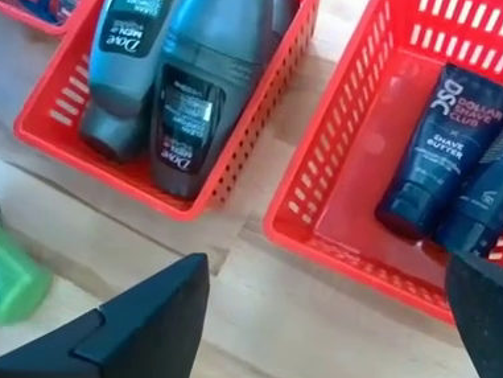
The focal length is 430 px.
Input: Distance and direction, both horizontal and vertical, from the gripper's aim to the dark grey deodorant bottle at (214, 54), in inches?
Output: 1.8 in left and 2.0 in up, roughly.
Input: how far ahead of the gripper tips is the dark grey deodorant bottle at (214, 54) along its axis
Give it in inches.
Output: 4.0 in from the fingertips.
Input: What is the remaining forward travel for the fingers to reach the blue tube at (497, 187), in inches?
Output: About 3.8 in along the axis.
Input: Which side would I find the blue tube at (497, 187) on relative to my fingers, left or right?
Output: Right, judging by the image.
